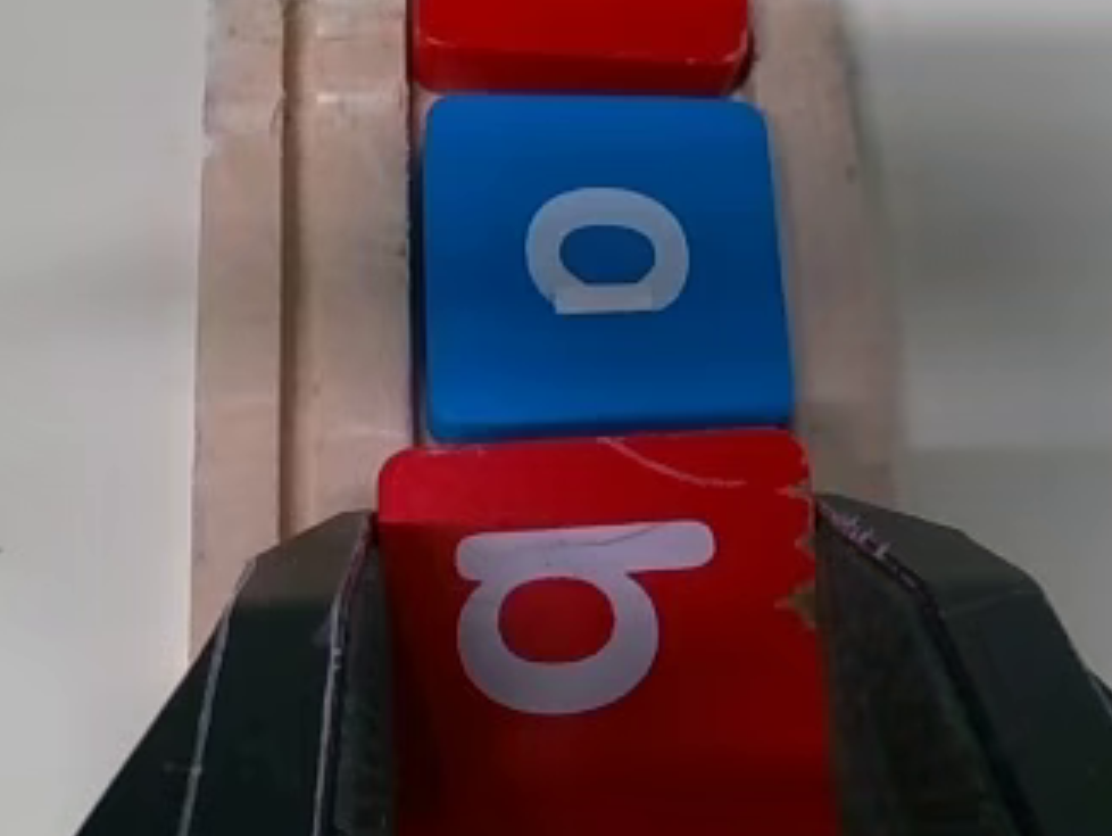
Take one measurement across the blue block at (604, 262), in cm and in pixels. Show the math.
Actual size: about 3.3 cm
Opposite edges: (422, 269), (780, 256)
Size in pixels = sqrt((780 - 422)^2 + (269 - 256)^2) = 358 px
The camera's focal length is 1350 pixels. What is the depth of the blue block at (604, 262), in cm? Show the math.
Distance = focal length * actual size / size in pixels = 1350 * 3.3 / 358 = 12.4 cm
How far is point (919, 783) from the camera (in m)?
0.074
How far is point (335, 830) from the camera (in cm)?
6.6
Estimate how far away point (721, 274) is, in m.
0.121
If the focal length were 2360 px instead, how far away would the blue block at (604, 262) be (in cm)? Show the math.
Distance = focal length * actual size / size in pixels = 2360 * 3.3 / 358 = 21.8 cm
